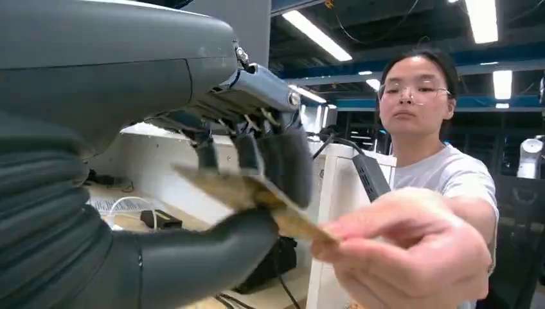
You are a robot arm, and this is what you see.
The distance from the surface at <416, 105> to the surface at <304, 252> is 15.6 in.
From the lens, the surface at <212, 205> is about 27.5 in away.
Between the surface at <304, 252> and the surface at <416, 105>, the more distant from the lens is the surface at <416, 105>.
